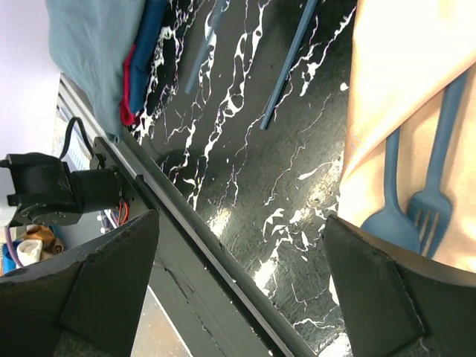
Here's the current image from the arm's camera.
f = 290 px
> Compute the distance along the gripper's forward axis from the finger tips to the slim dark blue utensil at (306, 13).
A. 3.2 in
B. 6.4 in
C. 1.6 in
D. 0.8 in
B. 6.4 in
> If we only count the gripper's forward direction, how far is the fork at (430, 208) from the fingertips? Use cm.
1.7 cm
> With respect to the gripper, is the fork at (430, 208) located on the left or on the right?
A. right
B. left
A. right
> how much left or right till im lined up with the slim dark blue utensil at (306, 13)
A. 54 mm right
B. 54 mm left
A. 54 mm right
